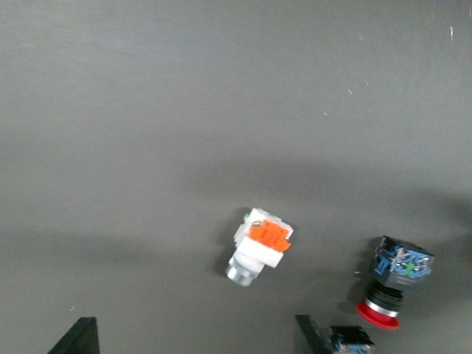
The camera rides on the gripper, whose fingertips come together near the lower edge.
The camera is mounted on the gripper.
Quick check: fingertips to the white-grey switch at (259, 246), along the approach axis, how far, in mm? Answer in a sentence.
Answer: Depth-wise, along the approach, the white-grey switch at (259, 246) lies in front of the fingers by 109 millimetres.
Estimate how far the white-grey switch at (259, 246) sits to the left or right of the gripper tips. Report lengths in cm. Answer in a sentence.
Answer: With respect to the gripper tips, the lateral displacement of the white-grey switch at (259, 246) is 4.3 centimetres right.
